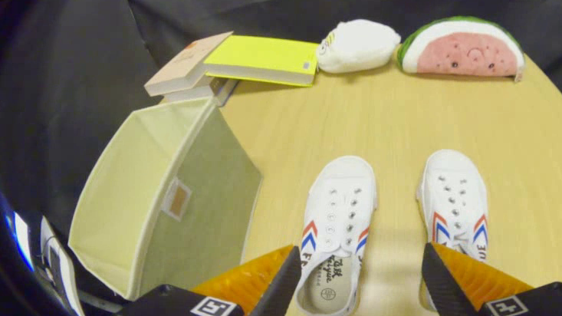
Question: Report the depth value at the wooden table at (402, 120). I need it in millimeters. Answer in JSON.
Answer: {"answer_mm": 380}

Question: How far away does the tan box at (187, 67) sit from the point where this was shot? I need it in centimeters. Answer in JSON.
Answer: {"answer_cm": 54.0}

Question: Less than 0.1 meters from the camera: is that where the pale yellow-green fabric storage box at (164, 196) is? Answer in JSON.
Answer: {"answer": false}

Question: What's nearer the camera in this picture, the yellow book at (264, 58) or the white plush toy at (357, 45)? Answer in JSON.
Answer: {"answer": "white plush toy"}

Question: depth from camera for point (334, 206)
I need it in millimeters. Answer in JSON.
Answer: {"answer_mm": 267}

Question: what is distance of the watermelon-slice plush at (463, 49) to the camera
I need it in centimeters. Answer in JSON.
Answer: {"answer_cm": 34.3}

